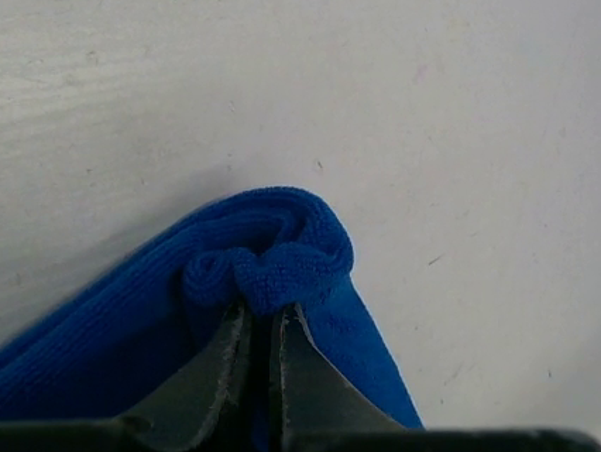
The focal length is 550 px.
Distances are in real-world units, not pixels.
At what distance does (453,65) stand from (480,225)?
0.258 feet

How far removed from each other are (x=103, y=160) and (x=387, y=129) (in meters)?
0.12

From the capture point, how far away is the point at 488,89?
27.5cm

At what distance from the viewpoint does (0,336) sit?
13.2cm

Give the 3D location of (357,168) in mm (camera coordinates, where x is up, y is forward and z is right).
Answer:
(22, 212, 22)

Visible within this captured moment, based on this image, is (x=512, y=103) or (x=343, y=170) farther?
(x=512, y=103)

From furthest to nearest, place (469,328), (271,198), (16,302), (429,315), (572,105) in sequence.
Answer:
(572,105) → (469,328) → (429,315) → (271,198) → (16,302)

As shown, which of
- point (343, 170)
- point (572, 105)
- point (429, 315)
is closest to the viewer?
point (343, 170)

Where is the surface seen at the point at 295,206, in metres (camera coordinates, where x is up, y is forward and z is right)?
(0.005, 0.154, -0.001)

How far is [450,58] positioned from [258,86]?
0.12 metres

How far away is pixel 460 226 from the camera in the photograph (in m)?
0.26

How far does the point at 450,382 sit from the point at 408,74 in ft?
0.47

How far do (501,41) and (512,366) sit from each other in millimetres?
173

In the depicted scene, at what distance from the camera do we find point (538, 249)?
1.033 ft

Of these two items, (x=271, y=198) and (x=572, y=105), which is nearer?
(x=271, y=198)

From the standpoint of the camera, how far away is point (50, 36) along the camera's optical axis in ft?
0.45

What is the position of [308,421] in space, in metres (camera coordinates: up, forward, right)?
(-0.026, 0.074, 0.001)

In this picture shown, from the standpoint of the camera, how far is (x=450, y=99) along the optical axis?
253mm

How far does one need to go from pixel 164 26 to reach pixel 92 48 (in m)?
0.02

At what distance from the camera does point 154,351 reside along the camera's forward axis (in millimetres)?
145

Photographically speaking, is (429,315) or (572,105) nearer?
(429,315)

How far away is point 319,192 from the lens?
0.20 m

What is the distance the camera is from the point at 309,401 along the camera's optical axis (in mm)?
82
